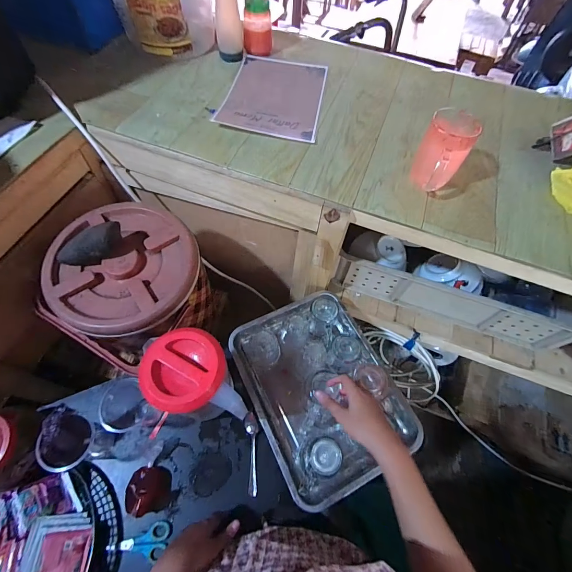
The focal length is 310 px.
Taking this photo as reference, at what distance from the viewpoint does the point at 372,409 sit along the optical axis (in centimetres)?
45.5

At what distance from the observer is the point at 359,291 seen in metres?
0.83

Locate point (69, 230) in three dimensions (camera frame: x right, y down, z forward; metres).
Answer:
(-0.413, -0.106, 0.595)

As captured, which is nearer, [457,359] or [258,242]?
[258,242]

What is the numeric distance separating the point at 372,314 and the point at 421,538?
0.51 meters

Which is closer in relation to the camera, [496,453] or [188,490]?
[188,490]

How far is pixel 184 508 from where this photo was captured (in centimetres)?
56.8

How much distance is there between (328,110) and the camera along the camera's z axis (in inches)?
27.10

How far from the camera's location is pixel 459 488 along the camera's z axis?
123.2cm

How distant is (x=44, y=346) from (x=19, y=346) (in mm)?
57

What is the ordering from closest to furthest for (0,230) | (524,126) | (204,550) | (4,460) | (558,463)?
1. (204,550)
2. (4,460)
3. (0,230)
4. (524,126)
5. (558,463)

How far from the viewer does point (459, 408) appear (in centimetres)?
115.7

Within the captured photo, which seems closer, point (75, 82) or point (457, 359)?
point (75, 82)

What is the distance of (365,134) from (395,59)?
32.0cm

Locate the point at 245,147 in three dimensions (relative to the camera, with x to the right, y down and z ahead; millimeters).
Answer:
(-82, -277, 623)

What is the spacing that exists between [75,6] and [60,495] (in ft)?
3.26

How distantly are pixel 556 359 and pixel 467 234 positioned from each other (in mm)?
493

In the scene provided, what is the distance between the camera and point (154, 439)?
0.61 metres

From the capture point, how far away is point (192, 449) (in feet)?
2.03

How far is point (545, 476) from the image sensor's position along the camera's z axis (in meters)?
1.10

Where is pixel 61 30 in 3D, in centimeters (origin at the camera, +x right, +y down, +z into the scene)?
(-48.7, -55.4, 67.5)

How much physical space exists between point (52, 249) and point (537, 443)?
1.59 metres

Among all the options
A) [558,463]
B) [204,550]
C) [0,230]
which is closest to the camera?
[204,550]
